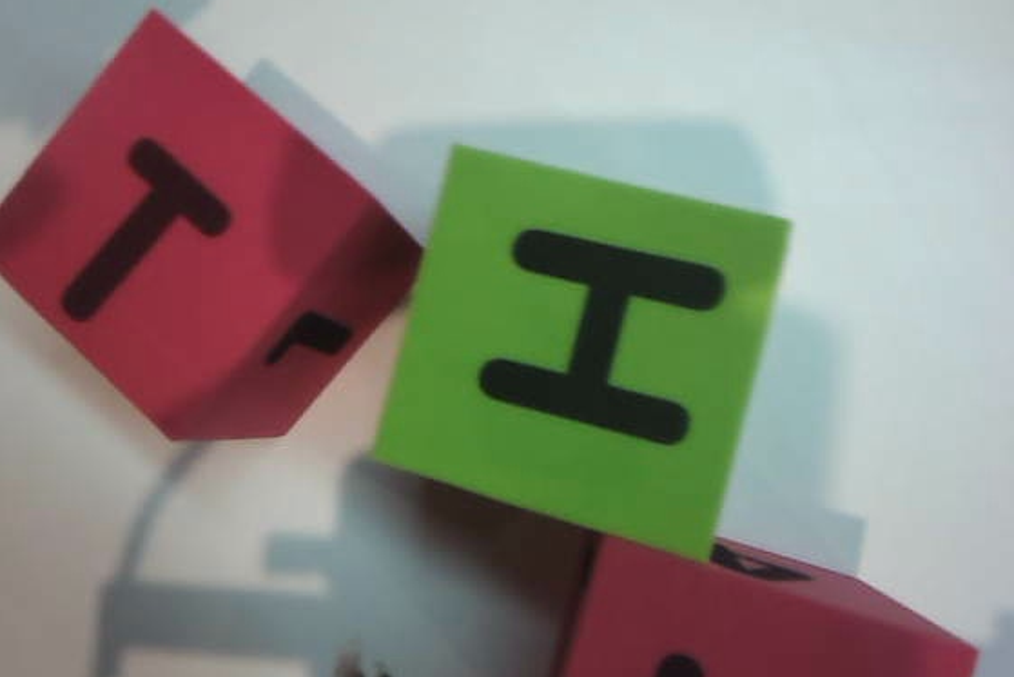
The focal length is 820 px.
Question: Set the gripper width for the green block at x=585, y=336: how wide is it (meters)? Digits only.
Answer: 0.050

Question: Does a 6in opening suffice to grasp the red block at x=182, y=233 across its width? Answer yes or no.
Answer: yes

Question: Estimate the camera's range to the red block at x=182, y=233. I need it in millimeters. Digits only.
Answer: 131

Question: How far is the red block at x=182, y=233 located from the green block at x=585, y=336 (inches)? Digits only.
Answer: 2.6

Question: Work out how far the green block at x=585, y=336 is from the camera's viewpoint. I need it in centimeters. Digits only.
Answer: 12.0

